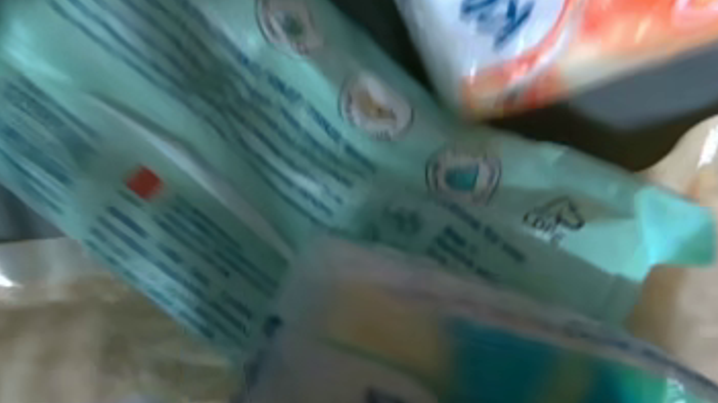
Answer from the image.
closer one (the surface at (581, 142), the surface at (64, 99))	surface at (64, 99)
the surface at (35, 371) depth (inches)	5.5
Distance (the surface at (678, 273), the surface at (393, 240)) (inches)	2.2
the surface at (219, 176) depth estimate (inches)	4.6
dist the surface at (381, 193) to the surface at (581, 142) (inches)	1.9
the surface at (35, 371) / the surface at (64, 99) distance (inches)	2.5
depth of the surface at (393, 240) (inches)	4.5
